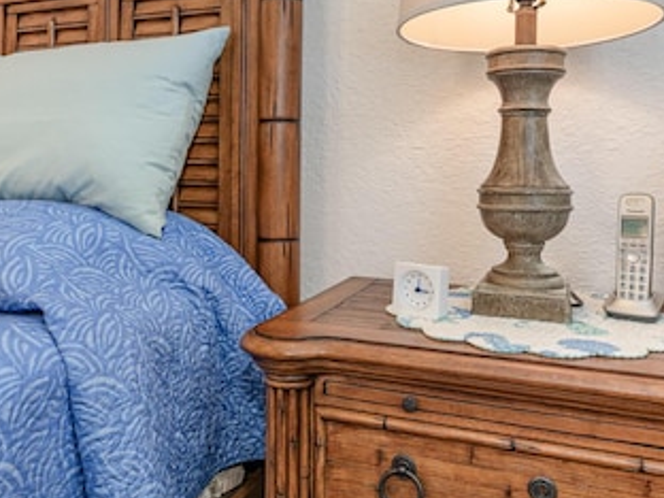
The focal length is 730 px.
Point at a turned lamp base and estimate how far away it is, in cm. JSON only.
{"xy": [524, 190], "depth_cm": 106.6}
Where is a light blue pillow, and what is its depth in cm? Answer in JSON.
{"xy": [73, 126], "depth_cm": 129.6}
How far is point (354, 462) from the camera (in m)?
0.989
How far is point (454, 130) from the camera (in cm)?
140.7
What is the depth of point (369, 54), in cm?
148.1
